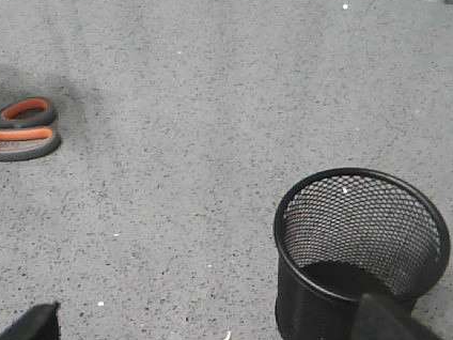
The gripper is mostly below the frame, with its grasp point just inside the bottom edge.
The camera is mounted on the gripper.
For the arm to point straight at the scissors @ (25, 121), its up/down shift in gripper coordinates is 32 millimetres down.
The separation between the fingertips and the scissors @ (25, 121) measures 401 millimetres.
